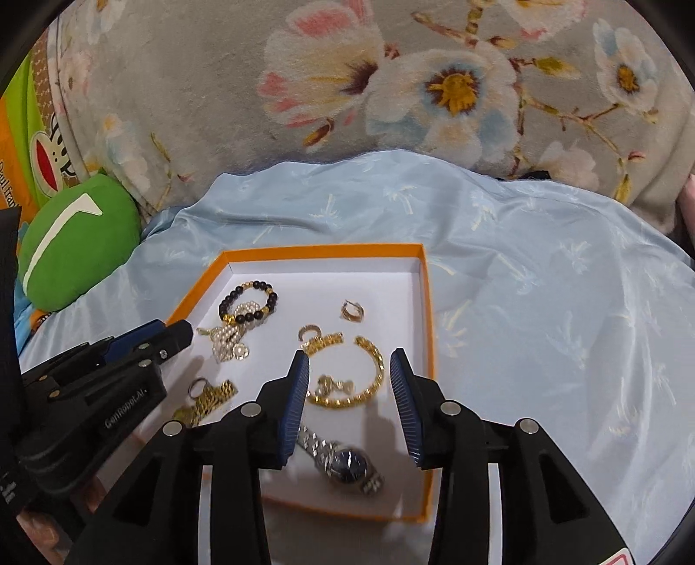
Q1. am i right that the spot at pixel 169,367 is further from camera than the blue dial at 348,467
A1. Yes.

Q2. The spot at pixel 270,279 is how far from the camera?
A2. 26.3 cm.

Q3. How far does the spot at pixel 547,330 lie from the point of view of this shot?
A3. 16.8 cm.

